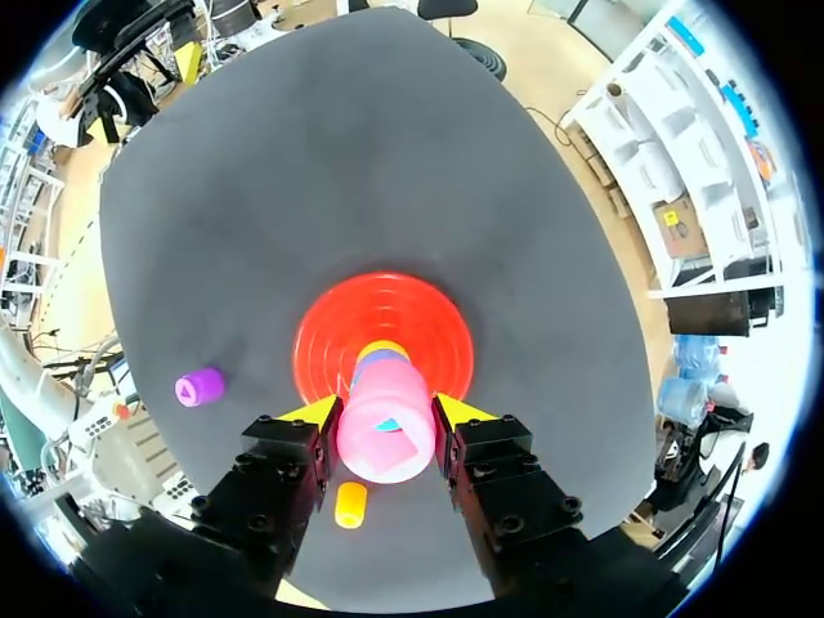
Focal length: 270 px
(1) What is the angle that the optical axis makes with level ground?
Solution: 84 degrees
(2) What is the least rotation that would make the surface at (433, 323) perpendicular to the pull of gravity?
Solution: 1 degree
